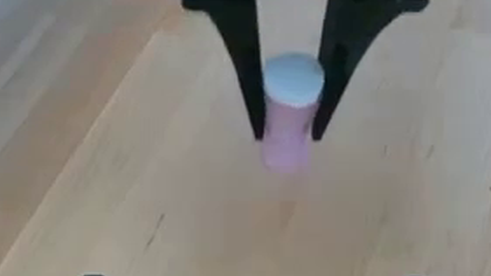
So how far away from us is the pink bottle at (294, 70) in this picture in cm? 24.5
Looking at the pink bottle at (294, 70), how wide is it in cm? 2.2
